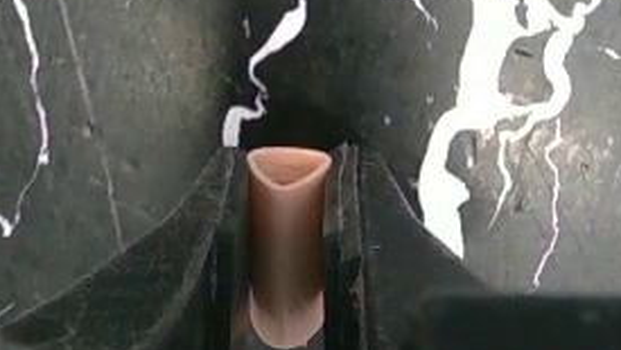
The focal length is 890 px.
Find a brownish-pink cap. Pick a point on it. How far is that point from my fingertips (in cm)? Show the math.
Where the fingertips would meet: pixel (296, 165), depth ≈ 14.9 cm
Brownish-pink cap: pixel (285, 175), depth ≈ 13.2 cm
Forward = object depth − fingertip depth = 13.2 − 14.9 = -1.7 cm
Right of the fingertips ≈ -0.1 cm
Down from the fingertips ≈ 0.0 cm
Straight-line distance = √(forward² + right² + down²) = √((-1.7)² + (-0.1)² + 0.0²) = 1.7 cm
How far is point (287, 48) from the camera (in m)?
0.15
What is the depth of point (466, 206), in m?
0.16
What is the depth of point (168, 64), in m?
0.15
